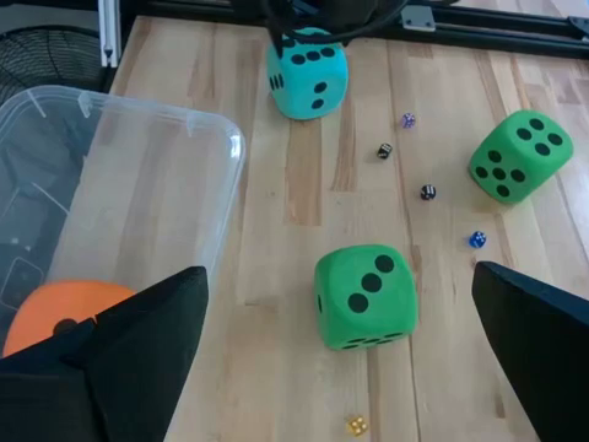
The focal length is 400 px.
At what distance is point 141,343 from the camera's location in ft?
0.242

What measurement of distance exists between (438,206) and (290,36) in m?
0.260

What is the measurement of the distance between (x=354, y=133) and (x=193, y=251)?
0.249 meters

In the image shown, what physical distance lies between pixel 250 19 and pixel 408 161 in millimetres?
320

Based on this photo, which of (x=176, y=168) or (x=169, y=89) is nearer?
(x=176, y=168)

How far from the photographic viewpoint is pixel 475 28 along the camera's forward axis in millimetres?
618

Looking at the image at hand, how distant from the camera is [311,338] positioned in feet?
1.281

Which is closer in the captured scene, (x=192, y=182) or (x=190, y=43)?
(x=192, y=182)

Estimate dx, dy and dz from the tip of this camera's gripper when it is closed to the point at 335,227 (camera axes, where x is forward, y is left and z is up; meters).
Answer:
(0.340, -0.031, 0.010)

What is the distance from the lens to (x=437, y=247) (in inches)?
17.51

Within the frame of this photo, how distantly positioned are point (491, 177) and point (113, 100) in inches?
15.93

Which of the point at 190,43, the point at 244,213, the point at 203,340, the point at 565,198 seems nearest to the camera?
the point at 203,340

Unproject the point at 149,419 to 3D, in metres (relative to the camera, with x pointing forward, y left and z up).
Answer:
(0.077, 0.028, -0.038)

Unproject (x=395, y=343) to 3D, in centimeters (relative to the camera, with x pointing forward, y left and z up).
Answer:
(39.3, -10.0, -12.1)

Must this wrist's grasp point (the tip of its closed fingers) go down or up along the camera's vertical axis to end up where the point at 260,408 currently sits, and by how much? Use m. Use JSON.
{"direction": "down", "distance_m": 0.149}

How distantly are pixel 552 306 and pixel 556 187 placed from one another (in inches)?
20.18

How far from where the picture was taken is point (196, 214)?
446 mm

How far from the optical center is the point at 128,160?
47.3 centimetres

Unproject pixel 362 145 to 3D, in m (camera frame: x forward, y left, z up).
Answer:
(0.506, -0.087, 0.096)

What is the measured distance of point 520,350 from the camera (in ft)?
0.280

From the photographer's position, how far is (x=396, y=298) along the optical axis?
0.333m

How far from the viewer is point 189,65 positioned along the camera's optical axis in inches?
21.67

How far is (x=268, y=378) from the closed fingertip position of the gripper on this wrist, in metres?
0.294

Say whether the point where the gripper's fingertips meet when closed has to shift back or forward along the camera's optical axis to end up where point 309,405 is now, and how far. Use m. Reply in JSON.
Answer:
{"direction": "forward", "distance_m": 0.254}

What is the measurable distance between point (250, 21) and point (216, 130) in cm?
35.6

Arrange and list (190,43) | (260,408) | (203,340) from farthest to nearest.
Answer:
1. (190,43)
2. (203,340)
3. (260,408)
